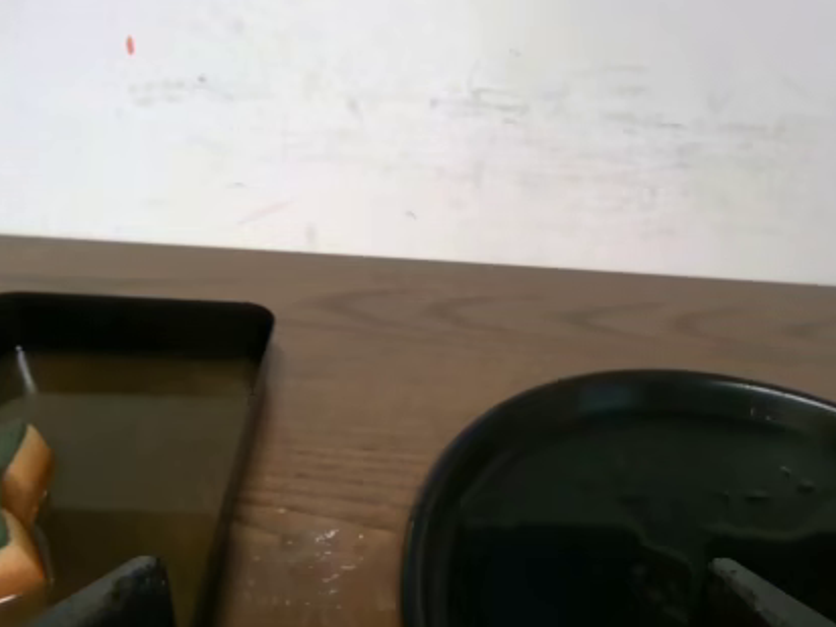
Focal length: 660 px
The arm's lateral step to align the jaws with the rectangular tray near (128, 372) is 192 millimetres to the left.
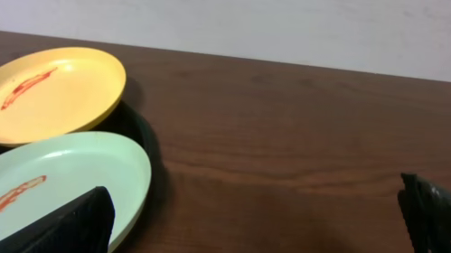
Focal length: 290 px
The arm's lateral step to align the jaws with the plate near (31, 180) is 211 millimetres to the left.
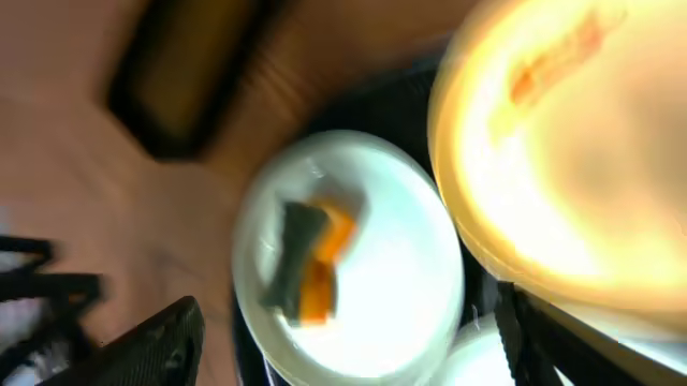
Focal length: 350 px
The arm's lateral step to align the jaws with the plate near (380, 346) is 28 millimetres to the right.
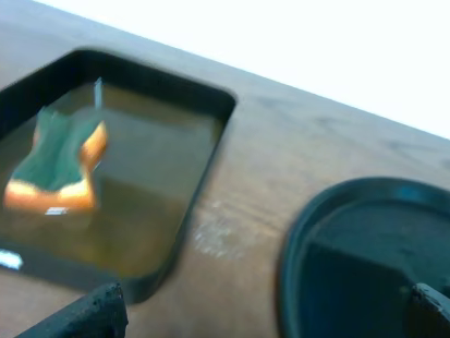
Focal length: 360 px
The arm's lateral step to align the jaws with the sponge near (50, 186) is 153 millimetres to the left.
